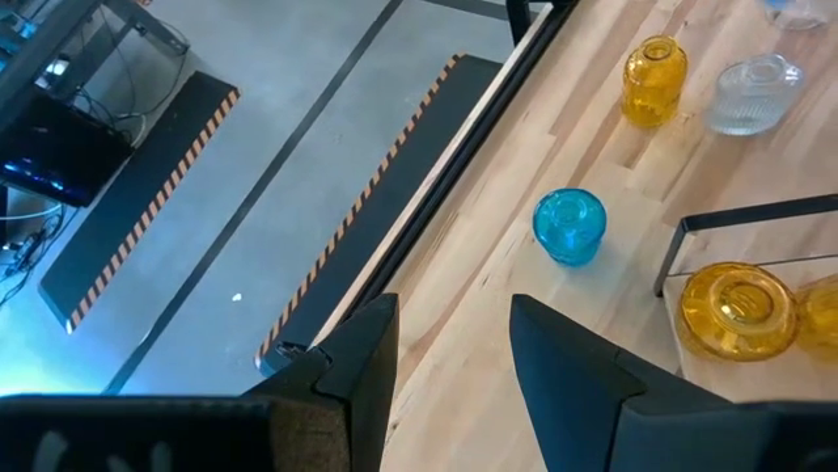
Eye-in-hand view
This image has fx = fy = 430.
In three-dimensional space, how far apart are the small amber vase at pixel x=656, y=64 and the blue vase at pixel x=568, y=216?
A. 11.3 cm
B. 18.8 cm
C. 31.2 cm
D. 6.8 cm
B
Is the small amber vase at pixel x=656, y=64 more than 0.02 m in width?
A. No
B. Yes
B
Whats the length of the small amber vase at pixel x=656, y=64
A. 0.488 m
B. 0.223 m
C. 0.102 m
C
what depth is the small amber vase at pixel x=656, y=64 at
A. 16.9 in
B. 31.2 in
A
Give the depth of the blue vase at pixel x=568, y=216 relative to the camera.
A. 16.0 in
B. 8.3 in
A
